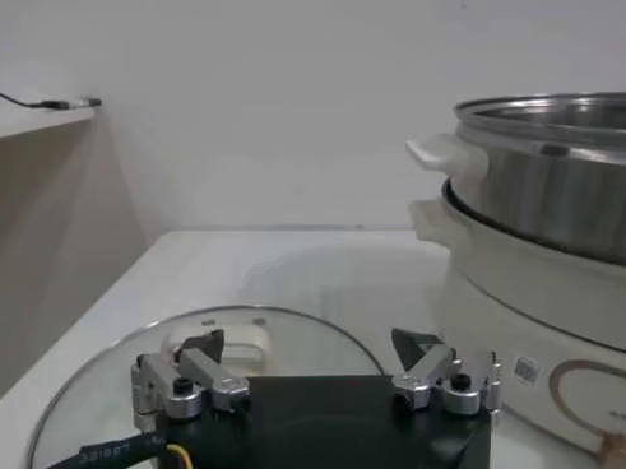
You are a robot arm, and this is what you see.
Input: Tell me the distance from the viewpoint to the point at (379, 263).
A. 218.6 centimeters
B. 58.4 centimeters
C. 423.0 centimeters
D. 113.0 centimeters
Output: B.
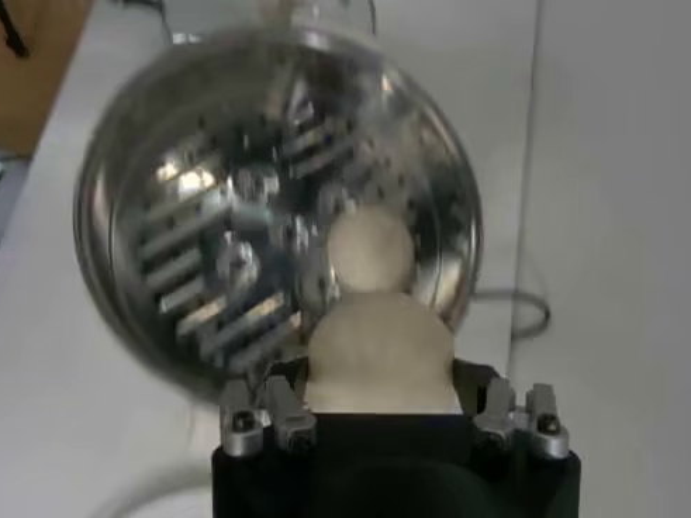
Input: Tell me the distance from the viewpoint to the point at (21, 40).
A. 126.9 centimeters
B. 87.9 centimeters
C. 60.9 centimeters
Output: A.
